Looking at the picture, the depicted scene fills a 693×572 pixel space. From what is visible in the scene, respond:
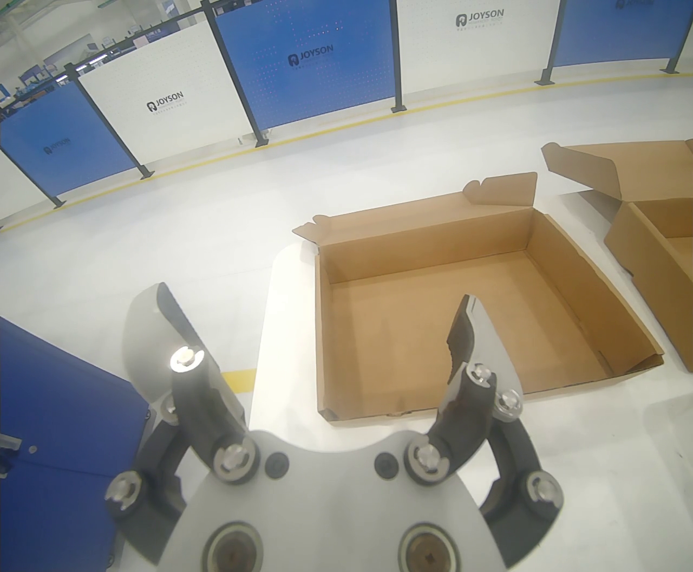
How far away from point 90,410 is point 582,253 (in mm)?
1349

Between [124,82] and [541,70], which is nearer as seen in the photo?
[124,82]

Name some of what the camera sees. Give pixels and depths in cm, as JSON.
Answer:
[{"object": "blue cabinet", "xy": [60, 401], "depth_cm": 74.8}]

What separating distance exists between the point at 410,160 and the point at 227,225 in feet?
4.870

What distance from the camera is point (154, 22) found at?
199.3cm

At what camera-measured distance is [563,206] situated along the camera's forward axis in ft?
1.399

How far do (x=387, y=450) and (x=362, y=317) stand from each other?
306mm

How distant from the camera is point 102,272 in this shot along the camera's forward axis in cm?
189.7

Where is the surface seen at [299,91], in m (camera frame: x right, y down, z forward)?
(-0.358, -1.894, 2.456)

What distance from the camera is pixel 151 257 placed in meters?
1.877

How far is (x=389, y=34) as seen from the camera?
2.128 meters

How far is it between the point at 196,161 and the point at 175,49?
104.5 centimetres

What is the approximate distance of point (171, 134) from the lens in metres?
2.668

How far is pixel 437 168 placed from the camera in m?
1.845

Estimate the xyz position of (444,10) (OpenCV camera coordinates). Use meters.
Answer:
(0.912, -2.332, 2.000)

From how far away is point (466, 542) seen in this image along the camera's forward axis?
4.7 cm

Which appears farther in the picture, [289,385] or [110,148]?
[110,148]

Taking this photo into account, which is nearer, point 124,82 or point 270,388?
point 270,388
